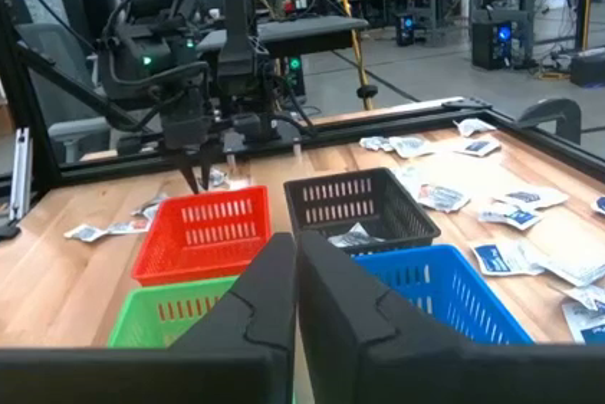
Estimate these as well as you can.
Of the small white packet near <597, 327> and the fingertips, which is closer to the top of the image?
the fingertips
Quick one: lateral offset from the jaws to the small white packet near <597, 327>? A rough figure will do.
right 22 cm
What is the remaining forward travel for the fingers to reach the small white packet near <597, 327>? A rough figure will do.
16 cm
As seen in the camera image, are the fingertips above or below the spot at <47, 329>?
above
